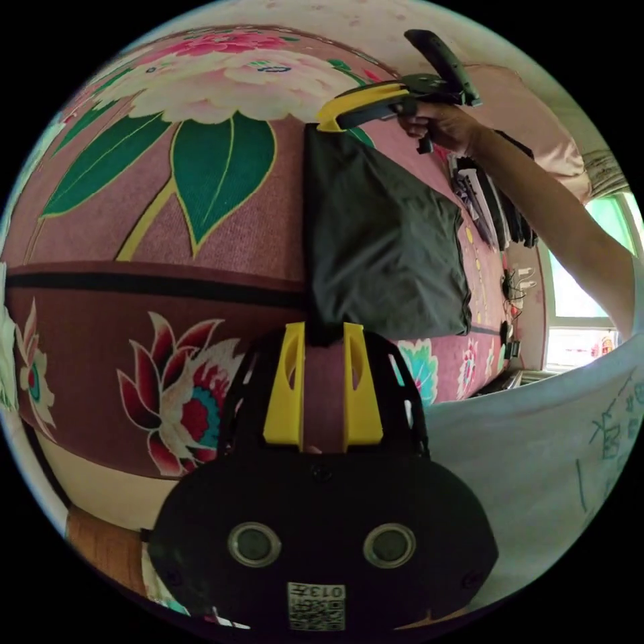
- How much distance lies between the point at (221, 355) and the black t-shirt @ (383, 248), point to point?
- 241 mm.
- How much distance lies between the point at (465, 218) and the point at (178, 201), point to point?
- 778 mm.
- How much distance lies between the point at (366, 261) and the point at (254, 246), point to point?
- 138 mm.
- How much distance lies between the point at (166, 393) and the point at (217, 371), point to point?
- 58 mm.
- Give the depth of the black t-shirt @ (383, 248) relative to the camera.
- 244 mm.
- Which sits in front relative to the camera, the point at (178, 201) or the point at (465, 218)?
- The point at (178, 201).
